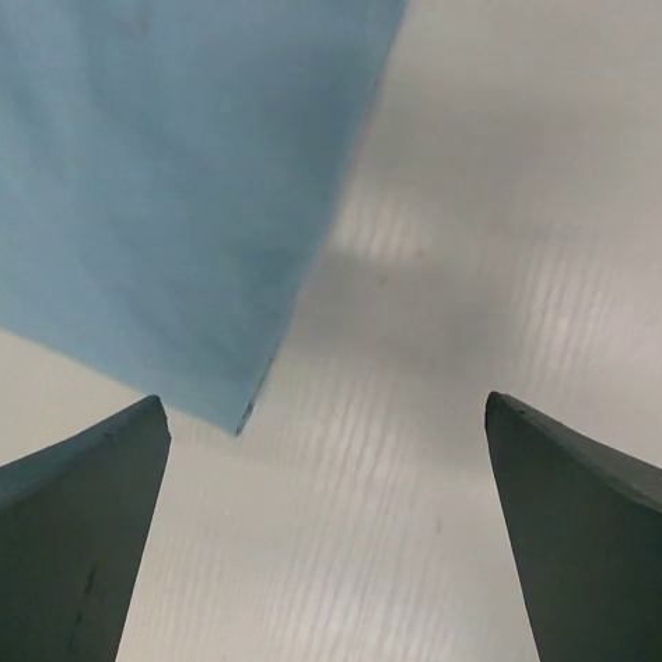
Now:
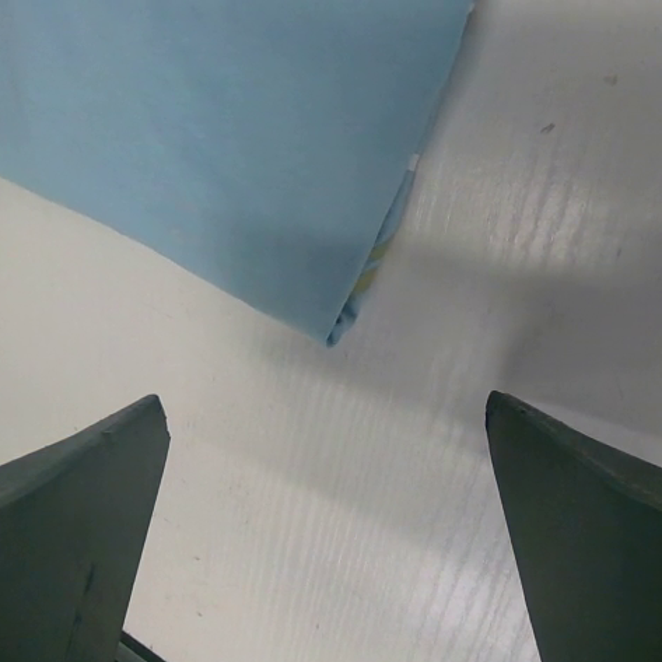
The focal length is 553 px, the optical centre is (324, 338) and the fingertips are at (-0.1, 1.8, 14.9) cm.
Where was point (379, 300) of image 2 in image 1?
[270, 394]
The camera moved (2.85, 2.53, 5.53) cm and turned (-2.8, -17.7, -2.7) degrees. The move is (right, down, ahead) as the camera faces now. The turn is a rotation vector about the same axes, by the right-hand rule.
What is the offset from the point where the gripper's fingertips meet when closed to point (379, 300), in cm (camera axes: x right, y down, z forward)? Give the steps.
Match in image 1: (270, 394)
Lens distortion: small
Corrected for the turn = (270, 394) rotated by (2.8, 17.7, 2.7) degrees = (441, 369)
Shift in y = 369 - 300 = 69 px
Pixels from centre = 369 - 338 = 31 px
Depth = (focal length · move down - pixels from centre · move ahead) / shift = (553 · 2.53 - 31 · 5.53) / 69 = (1399.09 - 171.43) / 69 = 1227.66 / 69 = 17.8 cm
Right of the camera = (x - centre x) · depth / focal length = (379 - 324) · 17.8 / 553 = 1.8 cm
Down from the camera = (y - centre y) · depth / focal length = (300 - 338) · 17.8 / 553 = -1.2 cm
From the fingertips = (right, down, depth) - fingertips = (1.8, -1.2, 17.8) - (-0.1, 1.8, 14.9) = (1.9, -3.0, 2.9) cm
Would closing now pinch that exact spot? no
